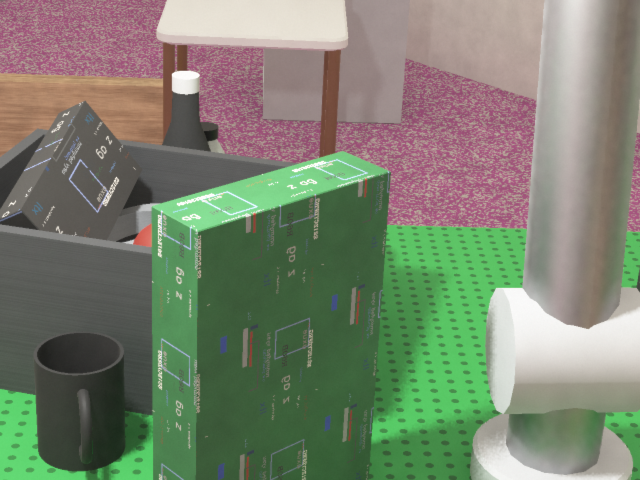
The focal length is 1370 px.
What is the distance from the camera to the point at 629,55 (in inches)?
42.14

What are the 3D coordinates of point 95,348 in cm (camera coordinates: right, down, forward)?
(-20.4, 9.9, 124.6)

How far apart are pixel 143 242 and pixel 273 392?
0.941ft

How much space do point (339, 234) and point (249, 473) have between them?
8.13 inches

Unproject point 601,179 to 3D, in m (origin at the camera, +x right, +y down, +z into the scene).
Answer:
(0.224, -0.048, 1.092)

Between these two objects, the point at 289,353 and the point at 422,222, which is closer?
the point at 289,353

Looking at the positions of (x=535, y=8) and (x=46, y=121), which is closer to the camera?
(x=46, y=121)

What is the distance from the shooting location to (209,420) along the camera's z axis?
1047mm

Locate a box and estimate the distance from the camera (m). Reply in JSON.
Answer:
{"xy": [73, 179], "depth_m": 1.350}

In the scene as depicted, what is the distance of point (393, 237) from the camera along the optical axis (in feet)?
5.570

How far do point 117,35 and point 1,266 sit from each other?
3.474m

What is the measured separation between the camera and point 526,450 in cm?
118.5

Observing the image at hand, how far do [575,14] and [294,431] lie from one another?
0.402 m

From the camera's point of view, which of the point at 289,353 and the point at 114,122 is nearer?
the point at 289,353

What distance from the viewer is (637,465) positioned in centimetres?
126.2

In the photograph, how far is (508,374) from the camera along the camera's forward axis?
1141 millimetres

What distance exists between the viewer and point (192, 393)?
3.384 ft

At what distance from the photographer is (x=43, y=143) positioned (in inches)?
54.23
